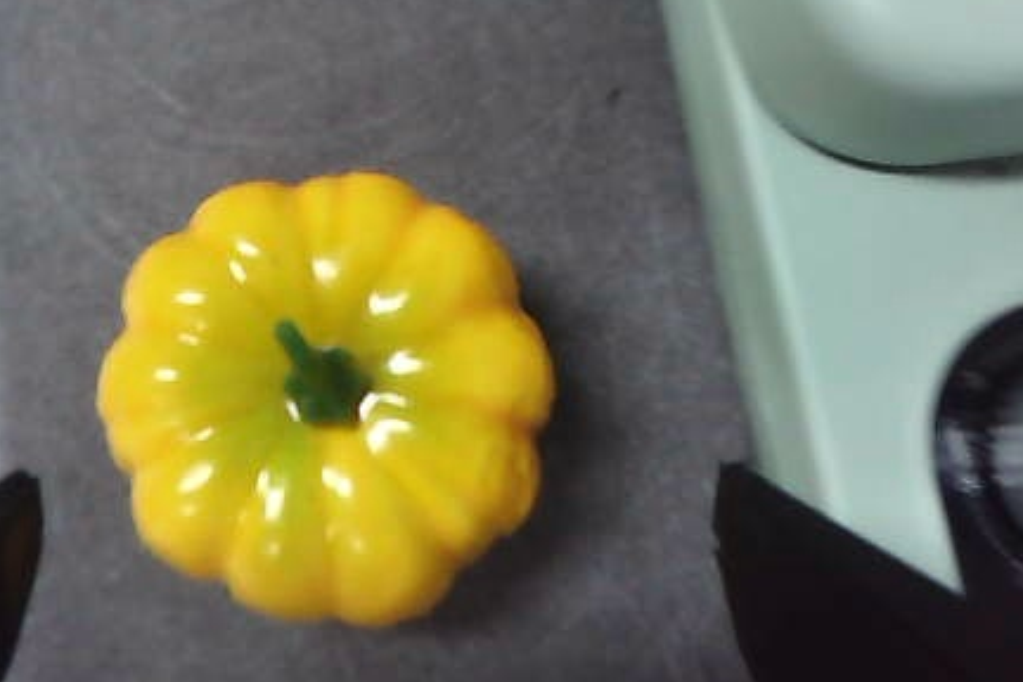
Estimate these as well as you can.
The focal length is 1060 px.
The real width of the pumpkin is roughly 0.07 m.
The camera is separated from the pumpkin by 0.17 m.
